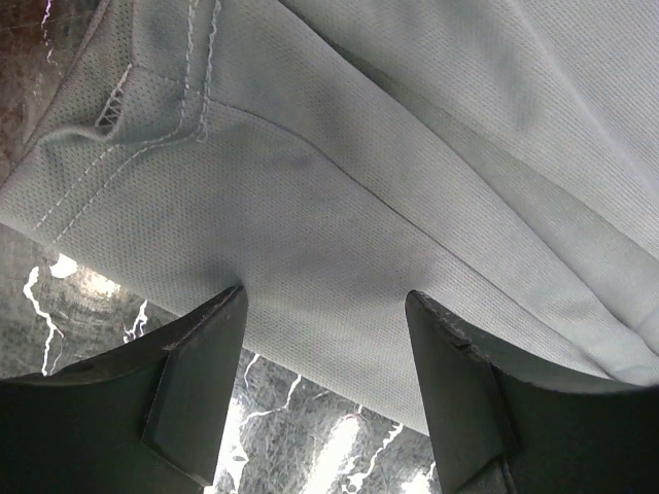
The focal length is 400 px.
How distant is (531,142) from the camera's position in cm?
14.9

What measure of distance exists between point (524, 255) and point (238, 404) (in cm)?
14.3

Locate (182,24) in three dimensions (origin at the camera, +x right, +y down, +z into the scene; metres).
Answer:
(-0.038, -0.058, 0.101)

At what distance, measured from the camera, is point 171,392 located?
0.08 metres

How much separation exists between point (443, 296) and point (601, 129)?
0.09m

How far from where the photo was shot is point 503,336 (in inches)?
6.98

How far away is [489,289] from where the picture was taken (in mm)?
172

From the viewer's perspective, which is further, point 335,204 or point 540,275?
point 540,275

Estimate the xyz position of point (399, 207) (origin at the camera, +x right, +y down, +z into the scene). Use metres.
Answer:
(0.026, -0.017, 0.155)

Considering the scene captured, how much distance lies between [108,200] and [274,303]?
0.232ft

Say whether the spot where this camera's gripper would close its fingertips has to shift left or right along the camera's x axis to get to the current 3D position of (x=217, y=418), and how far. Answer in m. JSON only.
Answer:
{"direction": "left", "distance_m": 0.031}

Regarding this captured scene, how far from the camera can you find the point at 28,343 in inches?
6.02

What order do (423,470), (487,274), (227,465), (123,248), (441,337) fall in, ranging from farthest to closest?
(423,470) > (227,465) > (487,274) > (123,248) > (441,337)

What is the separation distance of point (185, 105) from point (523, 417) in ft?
0.35

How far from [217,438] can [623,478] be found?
101mm

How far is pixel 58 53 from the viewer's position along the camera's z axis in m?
0.12

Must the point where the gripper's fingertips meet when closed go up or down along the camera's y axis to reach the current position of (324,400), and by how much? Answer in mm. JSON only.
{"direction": "down", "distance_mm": 51}

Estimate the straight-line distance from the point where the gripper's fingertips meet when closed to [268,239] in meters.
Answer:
0.03

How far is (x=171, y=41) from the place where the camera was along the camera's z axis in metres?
0.10

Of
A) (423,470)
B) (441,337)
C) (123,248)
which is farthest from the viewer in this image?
(423,470)

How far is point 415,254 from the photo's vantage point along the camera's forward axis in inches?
6.40

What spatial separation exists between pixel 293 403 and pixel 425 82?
147mm

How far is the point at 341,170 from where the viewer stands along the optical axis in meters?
0.15

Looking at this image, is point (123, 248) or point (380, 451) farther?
point (380, 451)

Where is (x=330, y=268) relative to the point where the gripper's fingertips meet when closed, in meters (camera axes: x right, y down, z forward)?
(0.001, -0.012, 0.012)

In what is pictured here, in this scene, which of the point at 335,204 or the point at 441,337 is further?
the point at 335,204

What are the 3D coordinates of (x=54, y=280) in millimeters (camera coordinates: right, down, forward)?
(-101, 11, 145)
